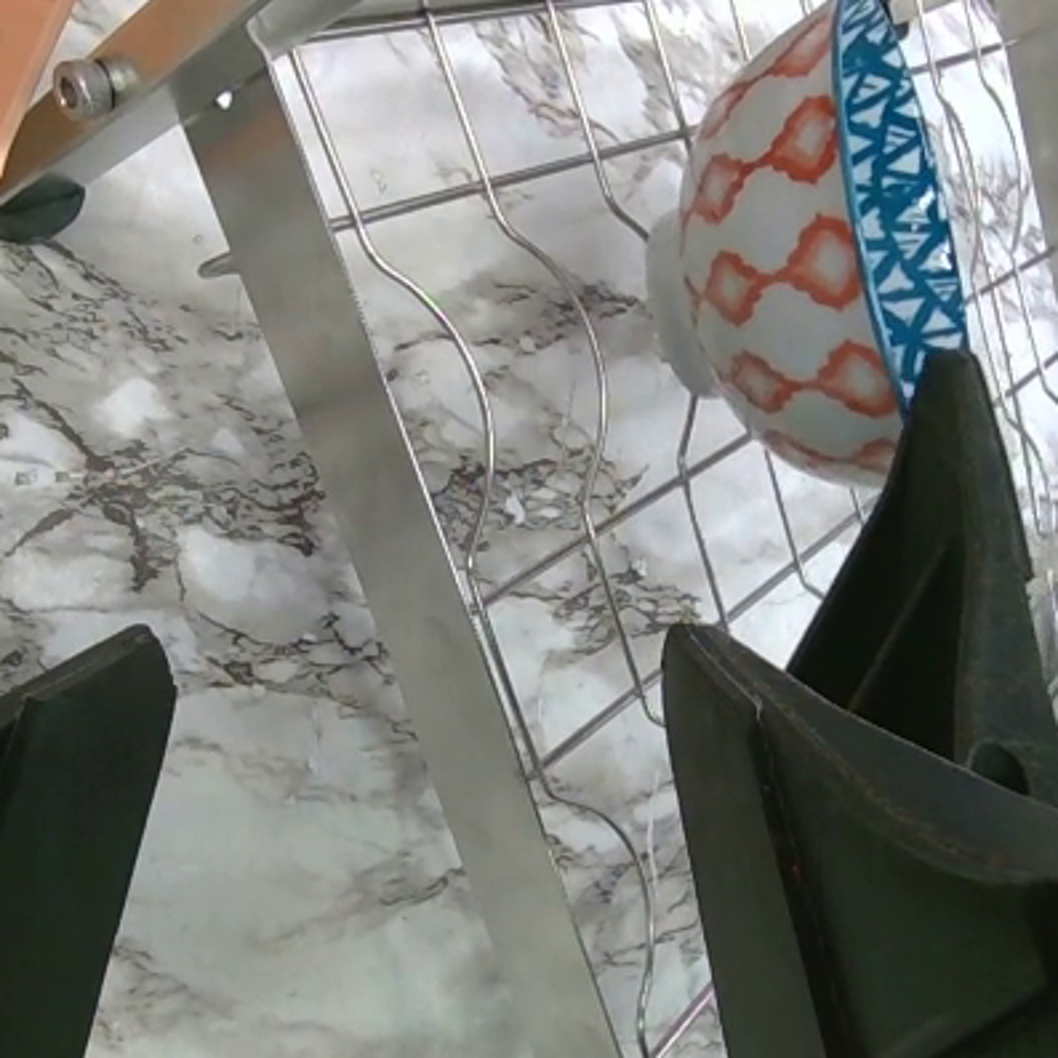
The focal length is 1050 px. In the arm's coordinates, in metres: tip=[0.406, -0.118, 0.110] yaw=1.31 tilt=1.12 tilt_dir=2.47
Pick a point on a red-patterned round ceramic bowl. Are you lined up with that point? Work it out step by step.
Red-patterned round ceramic bowl: pixel (803, 275)
Going straight down, the gripper lands at: (142, 638)
Error right in the picture ≈ 0.086 m
Error up in the picture ≈ 0.070 m
Picture right, in the arm's axes = (cos(yaw), sin(yaw)) = (cos(1.31), sin(1.31)) = (0.258, 0.966)
Picture up, in the arm's axes = (-sin(yaw), cos(yaw)) = (-0.966, 0.258)
Move = error right × picture right + error up × picture up = 0.086 × (0.258, 0.966) + 0.070 × (-0.966, 0.258) = (-0.045, 0.101) m
Target = tip + move = (0.406, -0.118) + (-0.045, 0.101) = (0.361, -0.017) m
Distance to move = √((-0.045)² + 0.101²) = 0.111 m
Lined up (within 0.02 m)? 0.111 ≥ 0.02, so no
